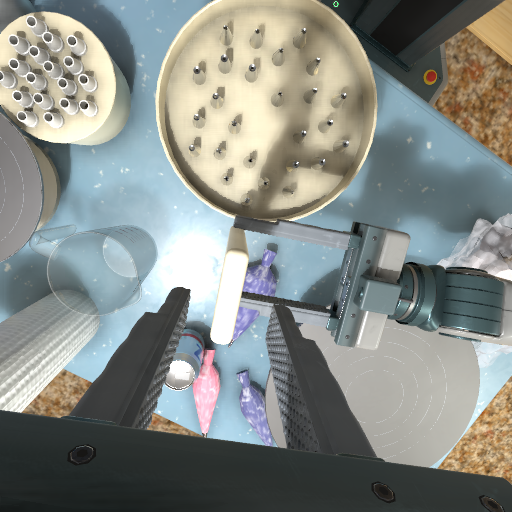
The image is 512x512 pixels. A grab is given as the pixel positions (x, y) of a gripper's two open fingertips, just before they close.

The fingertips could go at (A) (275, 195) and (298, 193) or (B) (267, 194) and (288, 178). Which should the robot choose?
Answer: A

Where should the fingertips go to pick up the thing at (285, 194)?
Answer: [[276, 192], [297, 192]]

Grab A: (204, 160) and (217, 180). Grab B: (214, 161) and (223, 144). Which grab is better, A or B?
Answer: B

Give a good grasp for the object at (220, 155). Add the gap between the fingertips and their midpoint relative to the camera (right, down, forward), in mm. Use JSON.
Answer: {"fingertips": [[213, 143], [226, 164]], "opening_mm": 33, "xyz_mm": [-52, -148, 486]}

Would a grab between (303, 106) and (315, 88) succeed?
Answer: Yes

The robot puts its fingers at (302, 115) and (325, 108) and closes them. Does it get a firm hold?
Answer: No

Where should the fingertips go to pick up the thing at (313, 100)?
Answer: [[302, 107], [316, 88]]

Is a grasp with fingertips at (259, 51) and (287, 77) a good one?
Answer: No

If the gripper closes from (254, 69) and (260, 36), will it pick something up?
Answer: No

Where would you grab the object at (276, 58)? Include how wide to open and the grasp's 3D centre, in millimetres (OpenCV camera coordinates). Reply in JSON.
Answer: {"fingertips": [[274, 71], [281, 48]], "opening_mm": 32, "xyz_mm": [31, -273, 466]}

